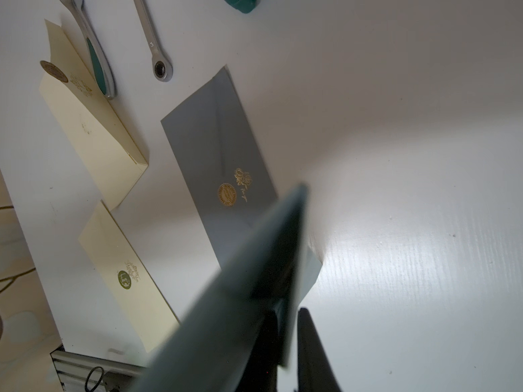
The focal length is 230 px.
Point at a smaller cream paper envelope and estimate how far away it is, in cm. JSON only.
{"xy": [103, 242], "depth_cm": 37.5}
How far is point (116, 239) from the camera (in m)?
0.360
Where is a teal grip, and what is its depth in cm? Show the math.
Position in the image: (97, 66)
Edge pixels: (91, 42), (103, 94)
Size in pixels = √((103 - 91)² + (94 - 42)²) = 53 px
True size ≈ 6.5 cm
Depth = focal length · true size / size in pixels = 230 · 6.5 / 53 = 28.2 cm
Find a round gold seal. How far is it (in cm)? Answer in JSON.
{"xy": [226, 192], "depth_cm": 26.1}
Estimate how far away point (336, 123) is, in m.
0.203
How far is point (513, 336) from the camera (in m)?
0.181
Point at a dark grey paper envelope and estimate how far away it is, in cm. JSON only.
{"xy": [206, 127], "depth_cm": 25.6}
